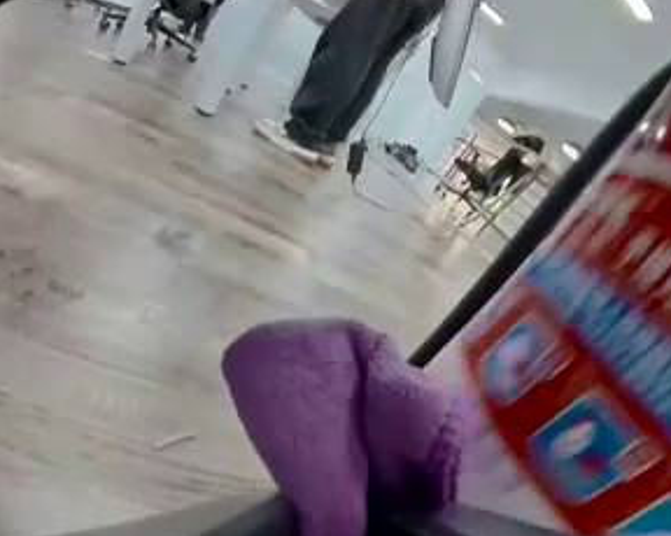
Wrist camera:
Question: From this vantage point, how far off is pixel 548,220 (meters)?
Answer: 0.164 metres

Question: I'd like the distance from the camera to pixel 157,243. [meters]
Answer: 0.450 metres

Question: What's the 3D distance the purple cloth at 343,476 to pixel 548,220 (meters)?
Answer: 0.154 metres

Question: Can you tell if pixel 61,231 is closer to the camera than pixel 332,511?
Answer: No

Question: Depth reading at the purple cloth at 343,476 (meters)?
Answer: 0.090 metres

